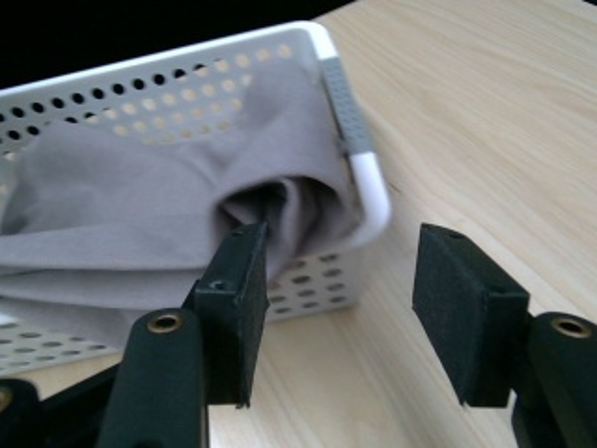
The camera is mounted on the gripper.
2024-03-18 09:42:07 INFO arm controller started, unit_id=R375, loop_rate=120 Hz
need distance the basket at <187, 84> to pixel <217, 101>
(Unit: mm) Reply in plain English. A straight line from the basket at <187, 84> to pixel <217, 101> would be 23 millimetres long.
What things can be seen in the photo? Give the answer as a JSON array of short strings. ["white basket", "grey cloth", "black gripper fingers", "light wooden surface"]
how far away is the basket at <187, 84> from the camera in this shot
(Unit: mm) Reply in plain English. The basket at <187, 84> is at a depth of 272 millimetres.
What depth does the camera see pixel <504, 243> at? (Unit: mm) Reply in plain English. The image puts pixel <504, 243> at a depth of 225 millimetres.
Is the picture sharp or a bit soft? A bit soft and blurry
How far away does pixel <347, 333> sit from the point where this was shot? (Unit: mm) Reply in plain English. The camera depth at pixel <347, 333> is 210 millimetres.
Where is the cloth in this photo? The grey cloth is inside the white basket.
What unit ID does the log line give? R375
